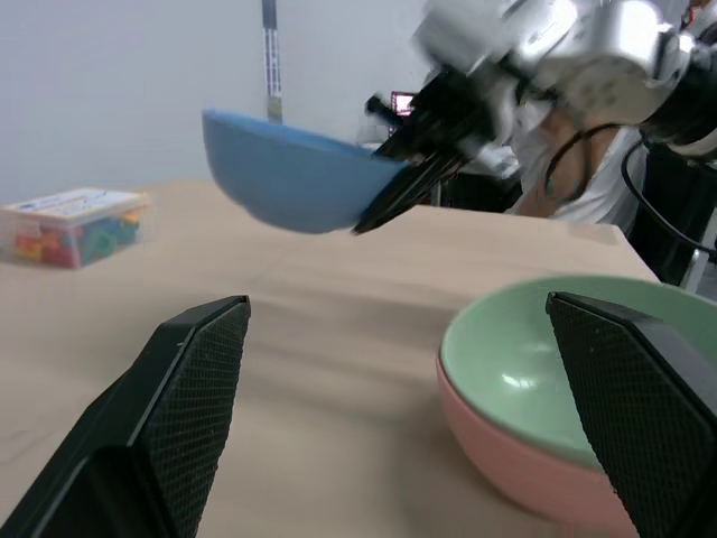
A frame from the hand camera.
The surface at x=574, y=94 appears at a camera distance of 28.2 centimeters.
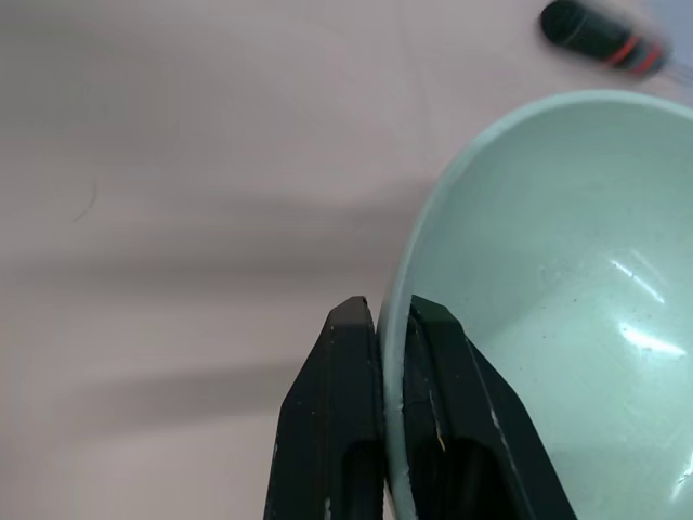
The surface at x=537, y=443 appears at a camera distance of 6.1 centimeters.
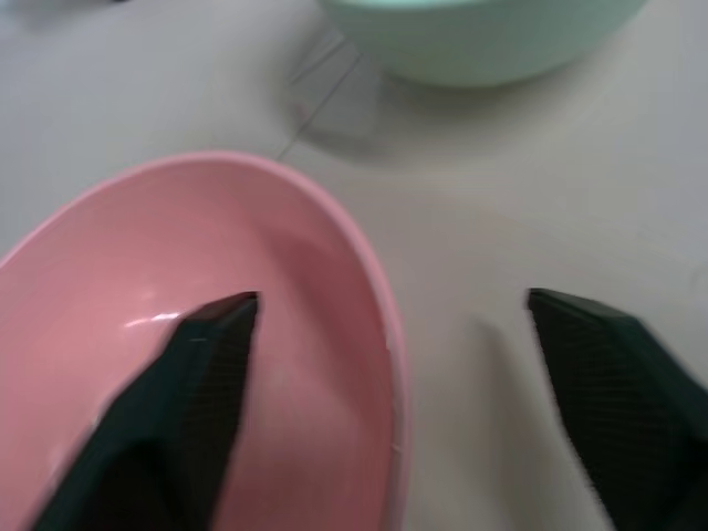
The surface at x=537, y=321 appears at a camera distance of 9.9 centimeters.
